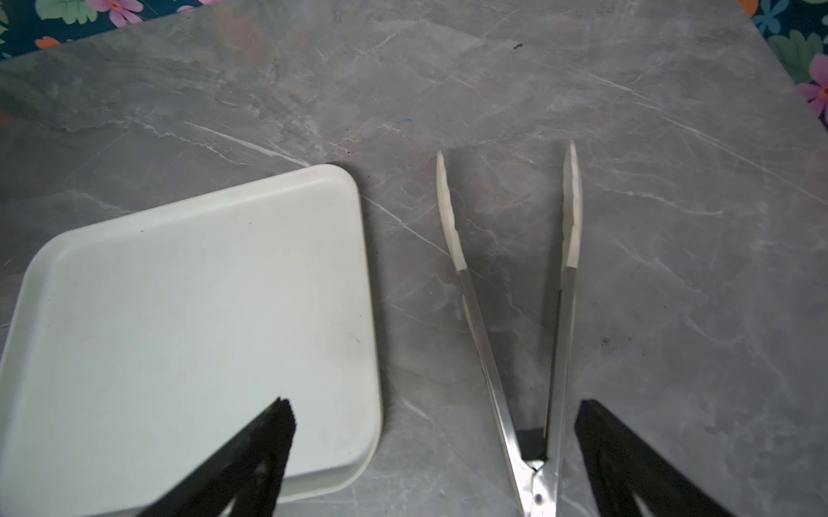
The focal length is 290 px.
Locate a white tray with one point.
(179, 313)

